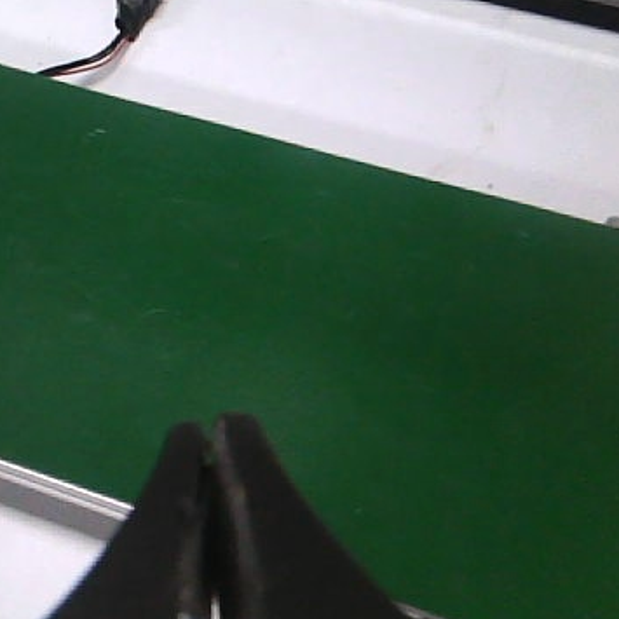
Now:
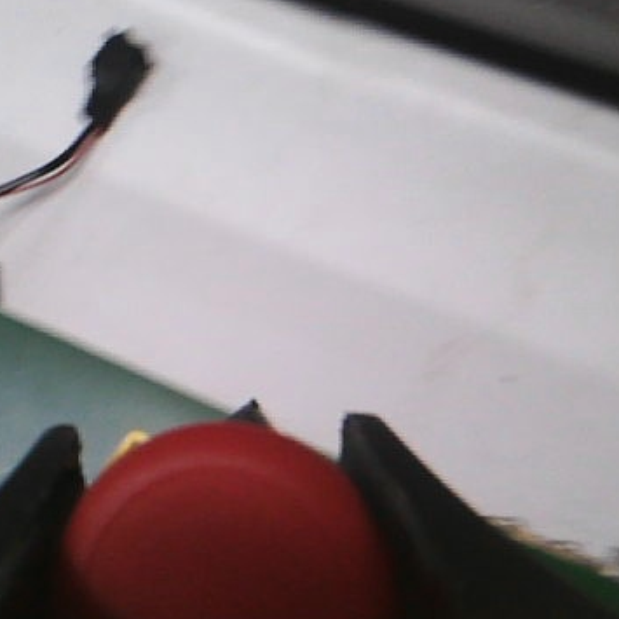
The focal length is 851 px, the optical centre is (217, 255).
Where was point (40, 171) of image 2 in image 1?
[87, 61]
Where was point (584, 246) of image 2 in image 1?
[520, 98]
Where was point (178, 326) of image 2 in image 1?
hidden
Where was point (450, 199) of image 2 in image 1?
[415, 73]
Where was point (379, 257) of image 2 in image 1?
[366, 114]
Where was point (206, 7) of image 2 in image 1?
out of view
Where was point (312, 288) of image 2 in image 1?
[317, 137]
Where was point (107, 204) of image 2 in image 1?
[140, 90]
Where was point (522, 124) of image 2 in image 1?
[461, 23]
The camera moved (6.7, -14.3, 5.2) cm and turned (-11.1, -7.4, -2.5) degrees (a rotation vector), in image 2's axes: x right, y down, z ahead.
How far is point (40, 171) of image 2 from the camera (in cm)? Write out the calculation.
In image 1: (87, 61)
Lens distortion: small
With the camera's turn undone = (87, 61) rotated by (11.1, 7.4, 2.5) degrees = (206, -123)
Shift in y = -123 - 171 = -294 px
Pixels from centre = -123 - 255 = -378 px
Depth = (focal length * move down - pixels from centre * move ahead) / shift = (851 * (-14.3) - (-378) * 5.2) / (-294) = (-12169.3 - (-1965.6)) / (-294) = -10203.7 / (-294) = 34.7 cm
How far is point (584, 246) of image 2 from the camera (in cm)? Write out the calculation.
In image 1: (520, 98)
Lens distortion: small
With the camera's turn undone = (520, 98) rotated by (11.1, 7.4, 2.5) degrees = (685, -79)
Shift in y = -79 - 246 = -325 px
Pixels from centre = -79 - 255 = -334 px
Depth = (focal length * move down - pixels from centre * move ahead) / shift = (851 * (-14.3) - (-334) * 5.2) / (-325) = (-12169.3 - (-1736.8)) / (-325) = -10432.5 / (-325) = 32.1 cm
